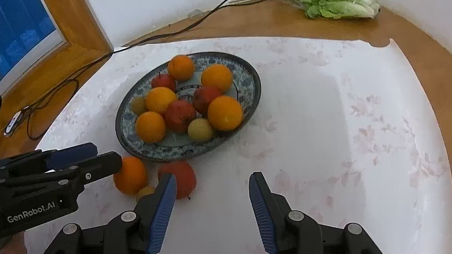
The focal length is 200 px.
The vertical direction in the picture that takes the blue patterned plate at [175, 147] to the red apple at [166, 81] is up.
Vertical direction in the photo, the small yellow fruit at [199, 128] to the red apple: up.
